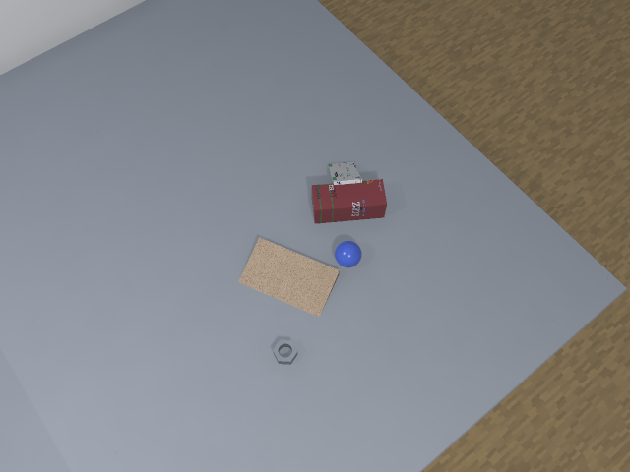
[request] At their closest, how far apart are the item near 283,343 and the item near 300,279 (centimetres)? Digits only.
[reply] 5
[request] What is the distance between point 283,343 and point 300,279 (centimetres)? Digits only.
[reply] 11
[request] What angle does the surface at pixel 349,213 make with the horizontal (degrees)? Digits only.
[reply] 90
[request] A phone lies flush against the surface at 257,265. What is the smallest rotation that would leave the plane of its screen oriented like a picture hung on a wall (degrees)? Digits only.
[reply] 77
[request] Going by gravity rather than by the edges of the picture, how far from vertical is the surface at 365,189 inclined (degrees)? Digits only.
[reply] 90
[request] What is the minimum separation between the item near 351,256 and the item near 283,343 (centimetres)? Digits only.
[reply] 14
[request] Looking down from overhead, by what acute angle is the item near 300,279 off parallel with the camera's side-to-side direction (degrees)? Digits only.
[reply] 24
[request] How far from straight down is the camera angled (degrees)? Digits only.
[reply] 26
